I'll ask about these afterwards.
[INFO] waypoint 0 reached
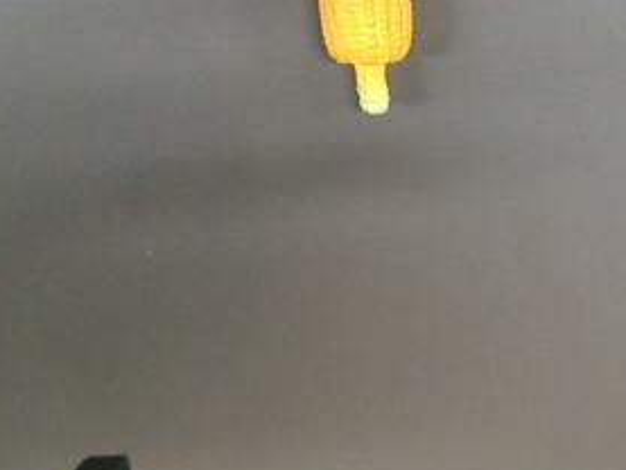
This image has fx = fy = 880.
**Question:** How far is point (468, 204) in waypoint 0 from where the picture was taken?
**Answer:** approx. 53.8 cm

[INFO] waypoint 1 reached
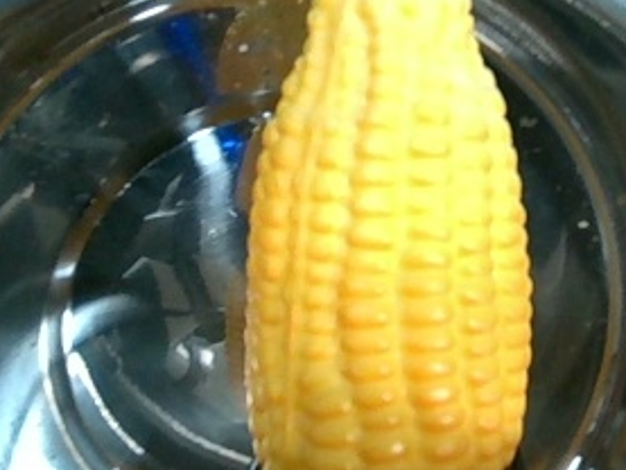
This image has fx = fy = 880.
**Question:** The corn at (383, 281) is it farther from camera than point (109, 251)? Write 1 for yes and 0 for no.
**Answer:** 0

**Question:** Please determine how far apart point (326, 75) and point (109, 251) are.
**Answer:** approx. 14.6 cm

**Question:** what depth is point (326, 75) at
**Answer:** approx. 12.1 cm

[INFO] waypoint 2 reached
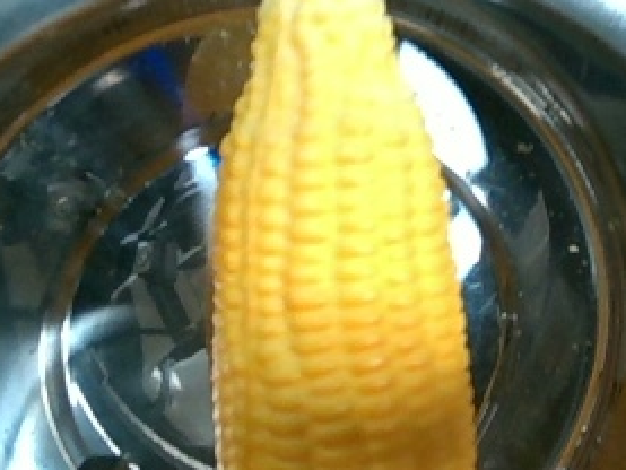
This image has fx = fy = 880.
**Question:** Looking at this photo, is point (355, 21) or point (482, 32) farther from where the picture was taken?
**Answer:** point (482, 32)

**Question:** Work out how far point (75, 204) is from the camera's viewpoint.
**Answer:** approx. 23.4 cm

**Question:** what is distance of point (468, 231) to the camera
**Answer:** approx. 26.2 cm

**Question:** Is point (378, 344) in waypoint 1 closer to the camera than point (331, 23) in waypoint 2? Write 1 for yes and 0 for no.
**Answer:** 1

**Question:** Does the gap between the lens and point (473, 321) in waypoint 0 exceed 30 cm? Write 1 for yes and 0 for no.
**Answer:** 1

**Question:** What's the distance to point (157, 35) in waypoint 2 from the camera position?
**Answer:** approx. 18.1 cm

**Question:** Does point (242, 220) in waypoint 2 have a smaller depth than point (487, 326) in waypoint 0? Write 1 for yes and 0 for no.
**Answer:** 1

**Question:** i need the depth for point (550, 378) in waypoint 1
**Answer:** approx. 24.0 cm

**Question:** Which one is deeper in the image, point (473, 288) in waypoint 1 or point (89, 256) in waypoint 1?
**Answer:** point (89, 256) in waypoint 1

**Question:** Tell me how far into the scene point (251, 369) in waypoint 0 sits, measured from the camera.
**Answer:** approx. 61.0 cm

